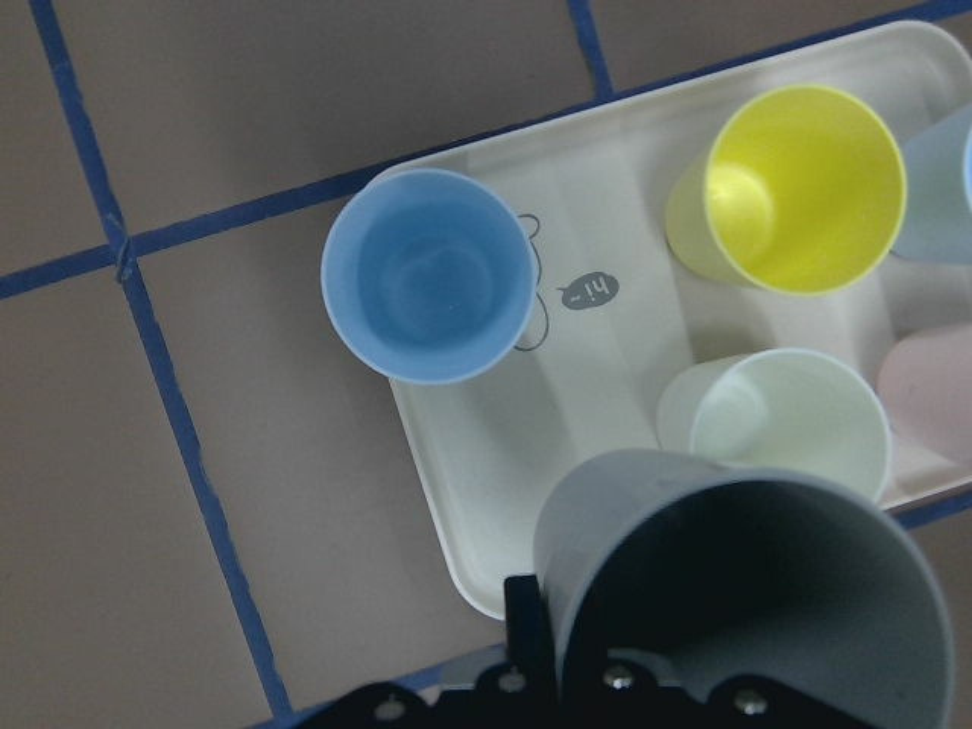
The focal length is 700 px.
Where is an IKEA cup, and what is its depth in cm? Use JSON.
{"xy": [427, 265], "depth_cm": 32.2}
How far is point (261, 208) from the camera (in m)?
0.323
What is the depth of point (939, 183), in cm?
26.9
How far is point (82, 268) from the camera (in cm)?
32.1
